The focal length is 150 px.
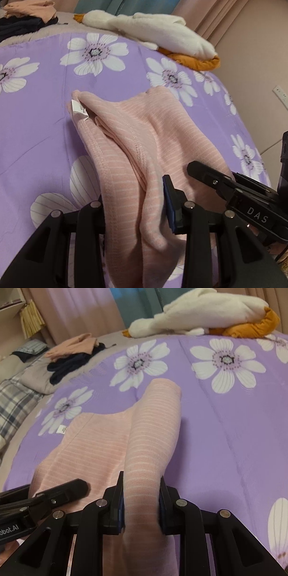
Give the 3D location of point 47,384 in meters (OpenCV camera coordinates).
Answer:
(-0.566, -0.290, 0.689)

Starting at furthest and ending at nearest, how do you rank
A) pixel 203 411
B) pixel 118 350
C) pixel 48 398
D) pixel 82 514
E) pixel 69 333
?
pixel 69 333, pixel 48 398, pixel 118 350, pixel 203 411, pixel 82 514

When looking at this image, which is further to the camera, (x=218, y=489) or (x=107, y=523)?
(x=218, y=489)

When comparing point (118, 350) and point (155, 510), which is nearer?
point (155, 510)

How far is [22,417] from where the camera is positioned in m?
0.609

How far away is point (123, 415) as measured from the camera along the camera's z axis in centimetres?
21.4

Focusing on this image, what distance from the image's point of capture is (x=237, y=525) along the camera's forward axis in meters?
0.054

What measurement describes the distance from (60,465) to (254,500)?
0.245 meters

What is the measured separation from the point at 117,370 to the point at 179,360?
0.248m

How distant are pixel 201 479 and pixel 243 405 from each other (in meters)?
0.184

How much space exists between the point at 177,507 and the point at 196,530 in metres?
0.020

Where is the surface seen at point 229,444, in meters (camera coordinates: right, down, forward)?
(0.141, 0.019, 0.208)

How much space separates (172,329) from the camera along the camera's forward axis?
0.566 metres

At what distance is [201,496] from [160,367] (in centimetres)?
37.9

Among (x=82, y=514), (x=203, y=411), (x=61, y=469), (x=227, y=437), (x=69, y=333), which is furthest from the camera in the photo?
(x=69, y=333)

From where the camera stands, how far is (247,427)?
8.43 inches

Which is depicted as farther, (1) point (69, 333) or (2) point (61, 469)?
(1) point (69, 333)

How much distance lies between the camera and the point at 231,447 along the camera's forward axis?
0.667ft

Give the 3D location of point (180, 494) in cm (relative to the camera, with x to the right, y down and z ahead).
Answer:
(5.0, 8.4, 17.8)

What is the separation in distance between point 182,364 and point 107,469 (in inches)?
14.64

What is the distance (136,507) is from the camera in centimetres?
8.1

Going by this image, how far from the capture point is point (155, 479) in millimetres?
93

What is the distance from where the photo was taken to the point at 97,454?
158 millimetres
